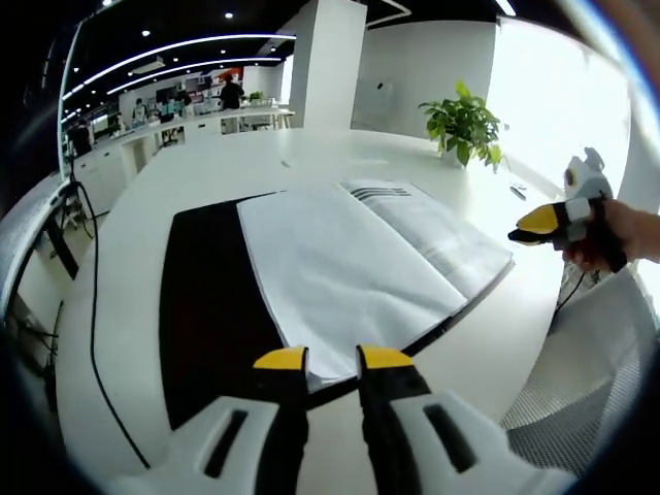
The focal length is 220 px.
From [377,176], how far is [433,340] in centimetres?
39.9

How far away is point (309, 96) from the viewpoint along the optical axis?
2256 millimetres

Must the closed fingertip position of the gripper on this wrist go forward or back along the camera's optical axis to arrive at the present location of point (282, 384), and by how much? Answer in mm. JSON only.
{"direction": "back", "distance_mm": 46}

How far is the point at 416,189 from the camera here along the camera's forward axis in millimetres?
441

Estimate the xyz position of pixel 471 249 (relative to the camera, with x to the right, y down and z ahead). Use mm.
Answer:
(208, 3, 277)

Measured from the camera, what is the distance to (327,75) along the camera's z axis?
2148 mm

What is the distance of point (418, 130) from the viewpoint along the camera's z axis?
2.487 m

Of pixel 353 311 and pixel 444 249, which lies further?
pixel 444 249

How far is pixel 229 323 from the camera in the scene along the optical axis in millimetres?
168

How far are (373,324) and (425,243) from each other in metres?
0.147

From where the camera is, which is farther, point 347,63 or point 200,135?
point 347,63

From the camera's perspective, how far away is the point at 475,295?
8.26 inches

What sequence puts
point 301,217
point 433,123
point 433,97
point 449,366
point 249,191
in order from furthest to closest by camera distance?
point 433,97
point 433,123
point 249,191
point 301,217
point 449,366

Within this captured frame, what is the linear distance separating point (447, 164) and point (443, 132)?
5.40 inches

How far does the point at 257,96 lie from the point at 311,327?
5.486 metres

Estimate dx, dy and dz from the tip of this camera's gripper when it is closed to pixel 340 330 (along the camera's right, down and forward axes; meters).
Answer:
(0.004, 0.012, 0.059)

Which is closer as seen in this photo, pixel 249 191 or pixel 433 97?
pixel 249 191

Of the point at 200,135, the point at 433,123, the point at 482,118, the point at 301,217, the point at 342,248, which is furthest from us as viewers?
the point at 200,135

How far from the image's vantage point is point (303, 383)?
73 mm

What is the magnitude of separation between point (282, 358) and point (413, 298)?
15.3 cm

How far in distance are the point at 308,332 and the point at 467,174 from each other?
0.861 metres

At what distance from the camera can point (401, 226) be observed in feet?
0.985

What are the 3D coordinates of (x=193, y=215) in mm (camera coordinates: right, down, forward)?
(-220, -51, 291)

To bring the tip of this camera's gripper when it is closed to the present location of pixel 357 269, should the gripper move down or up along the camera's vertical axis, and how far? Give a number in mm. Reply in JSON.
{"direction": "up", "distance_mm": 34}

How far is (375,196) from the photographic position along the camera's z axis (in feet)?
1.192

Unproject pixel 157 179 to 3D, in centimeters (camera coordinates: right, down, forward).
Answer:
(-45.2, -17.3, 40.5)

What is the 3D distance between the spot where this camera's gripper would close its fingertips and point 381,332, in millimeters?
72
